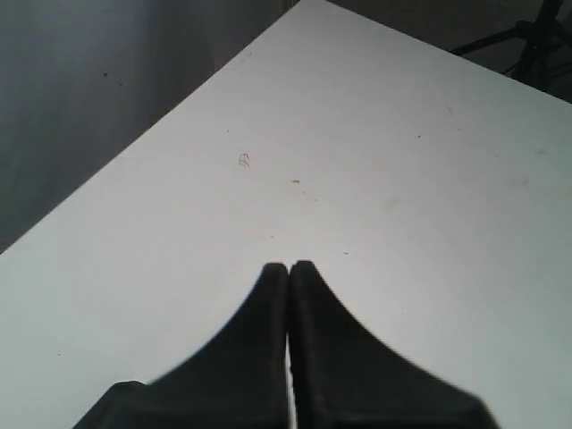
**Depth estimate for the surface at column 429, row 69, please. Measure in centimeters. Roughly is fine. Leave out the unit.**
54

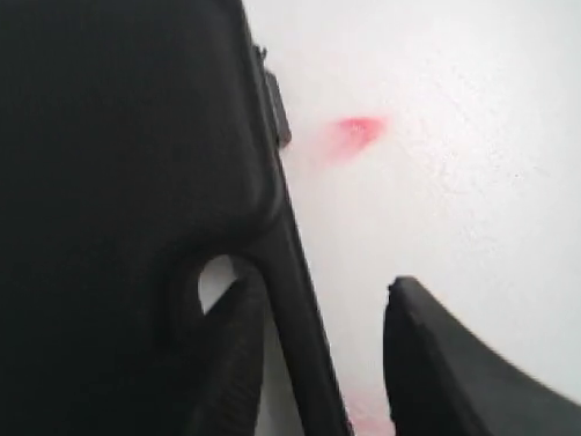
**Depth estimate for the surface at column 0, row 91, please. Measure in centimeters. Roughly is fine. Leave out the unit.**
15

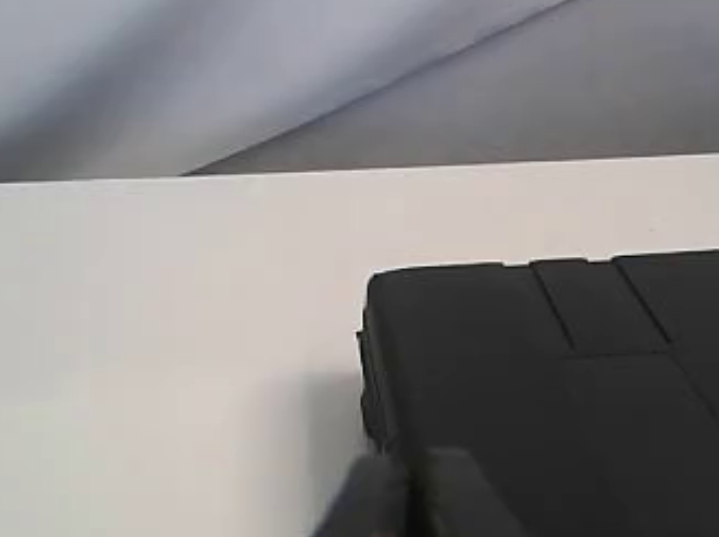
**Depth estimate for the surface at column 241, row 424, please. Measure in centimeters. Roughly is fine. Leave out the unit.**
46

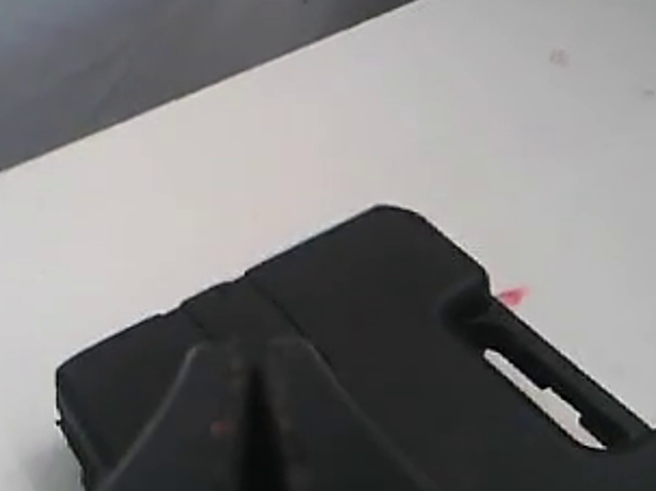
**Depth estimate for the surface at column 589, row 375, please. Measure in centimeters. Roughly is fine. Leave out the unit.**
56

